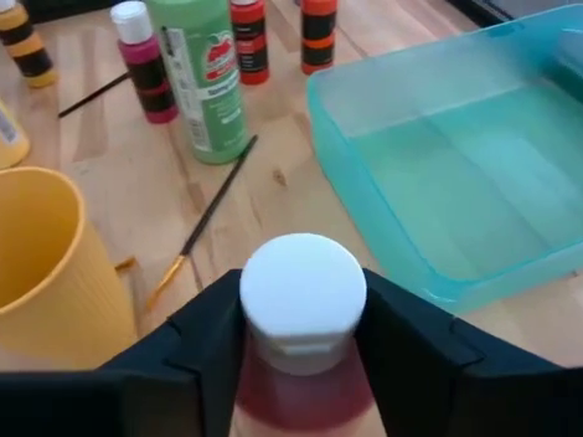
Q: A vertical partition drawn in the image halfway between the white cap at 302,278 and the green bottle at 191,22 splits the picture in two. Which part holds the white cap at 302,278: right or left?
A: right
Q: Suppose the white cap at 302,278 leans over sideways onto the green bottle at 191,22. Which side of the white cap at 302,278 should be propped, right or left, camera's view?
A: left
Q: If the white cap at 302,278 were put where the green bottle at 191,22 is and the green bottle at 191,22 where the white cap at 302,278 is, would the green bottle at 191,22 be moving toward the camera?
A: yes
